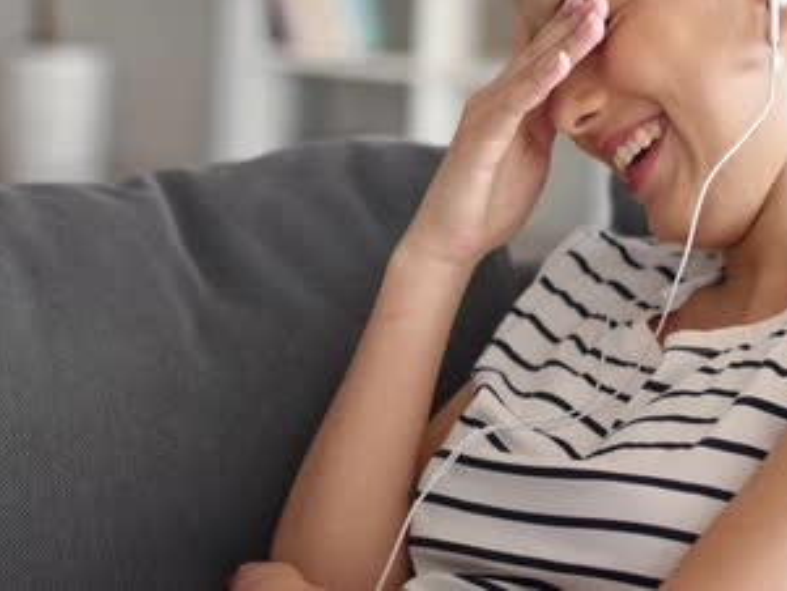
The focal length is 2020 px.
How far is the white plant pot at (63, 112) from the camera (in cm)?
496.5
